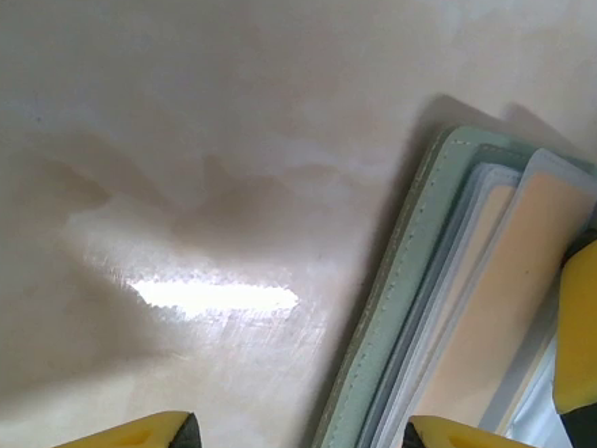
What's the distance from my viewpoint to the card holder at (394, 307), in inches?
I'd say 4.8 in.
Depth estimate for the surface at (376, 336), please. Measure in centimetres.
About 12.2 cm.
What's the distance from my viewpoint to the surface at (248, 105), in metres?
Somewhere near 0.091 m.
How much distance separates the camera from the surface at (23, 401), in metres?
It's roughly 0.094 m from the lens.
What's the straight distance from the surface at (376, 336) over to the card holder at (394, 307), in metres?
roughly 0.008 m
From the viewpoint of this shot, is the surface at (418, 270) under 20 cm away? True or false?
true
